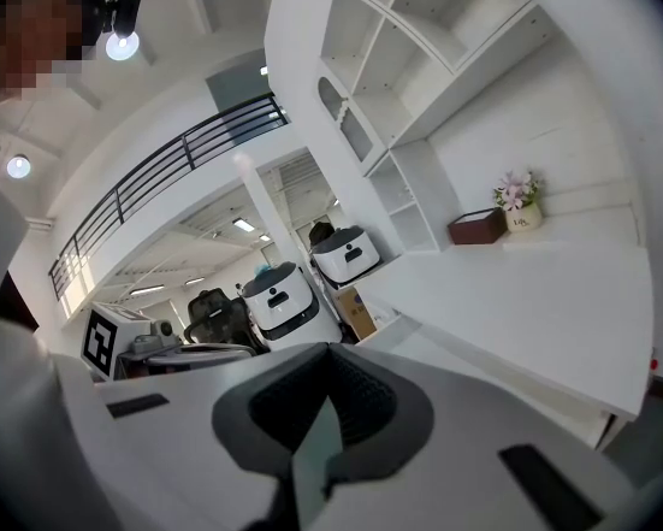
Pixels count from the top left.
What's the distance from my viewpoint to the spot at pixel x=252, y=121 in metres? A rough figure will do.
2.2
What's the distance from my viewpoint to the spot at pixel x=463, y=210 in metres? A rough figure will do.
0.7
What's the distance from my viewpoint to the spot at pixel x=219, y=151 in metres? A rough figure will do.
2.2
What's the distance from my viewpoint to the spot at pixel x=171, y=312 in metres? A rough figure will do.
4.7
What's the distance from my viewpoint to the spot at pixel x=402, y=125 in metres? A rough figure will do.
0.7
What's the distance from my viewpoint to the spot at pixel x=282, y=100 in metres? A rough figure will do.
2.0
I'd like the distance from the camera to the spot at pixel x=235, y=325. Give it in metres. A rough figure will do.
1.3
